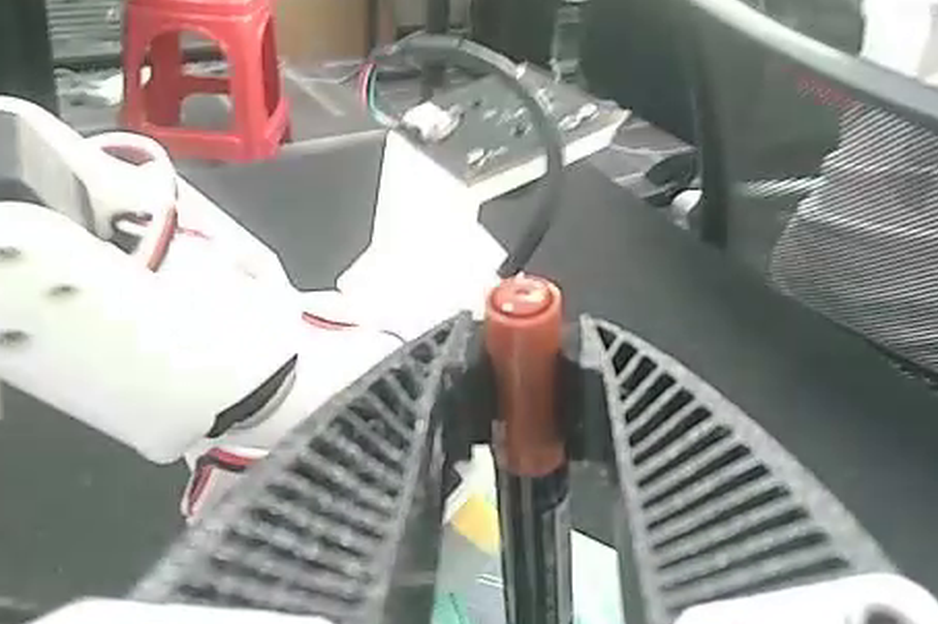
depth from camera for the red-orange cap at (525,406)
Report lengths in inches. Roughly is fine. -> Roughly 5in.
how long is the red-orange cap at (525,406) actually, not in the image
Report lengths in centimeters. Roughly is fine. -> It's about 3cm long.
